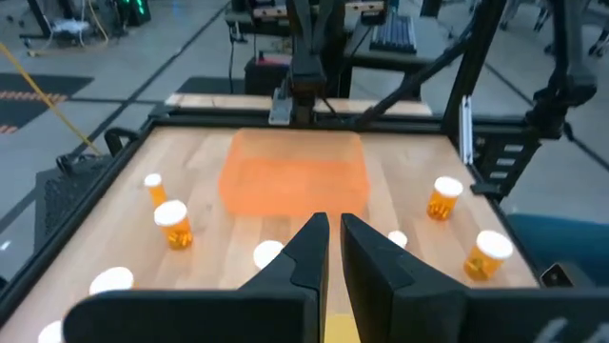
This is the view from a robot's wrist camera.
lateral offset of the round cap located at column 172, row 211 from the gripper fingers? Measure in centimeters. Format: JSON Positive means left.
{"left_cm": 20.8}
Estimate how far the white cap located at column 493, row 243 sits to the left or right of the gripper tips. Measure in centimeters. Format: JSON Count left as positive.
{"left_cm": -24.6}
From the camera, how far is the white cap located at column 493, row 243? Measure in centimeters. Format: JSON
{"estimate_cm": 42.2}
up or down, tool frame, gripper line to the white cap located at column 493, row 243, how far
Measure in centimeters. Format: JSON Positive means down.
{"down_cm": 17.8}
